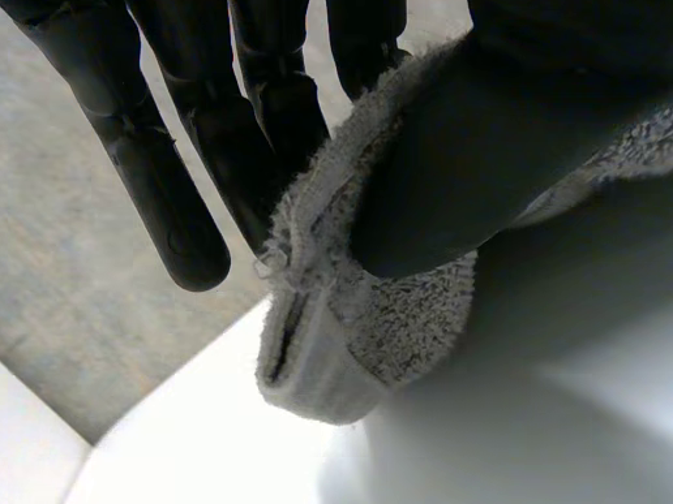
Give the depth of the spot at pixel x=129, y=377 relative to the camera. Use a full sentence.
The estimated depth of the spot at pixel x=129, y=377 from the camera is 0.574 metres.
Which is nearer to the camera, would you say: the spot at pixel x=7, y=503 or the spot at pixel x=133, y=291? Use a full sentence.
Of the spot at pixel x=7, y=503 and the spot at pixel x=133, y=291, the one in front from the camera's view is the spot at pixel x=7, y=503.
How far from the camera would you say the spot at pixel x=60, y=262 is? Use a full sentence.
From the look of it, the spot at pixel x=60, y=262 is 0.547 metres from the camera.
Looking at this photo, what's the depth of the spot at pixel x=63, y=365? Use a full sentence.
The range from the camera to the spot at pixel x=63, y=365 is 0.558 metres.
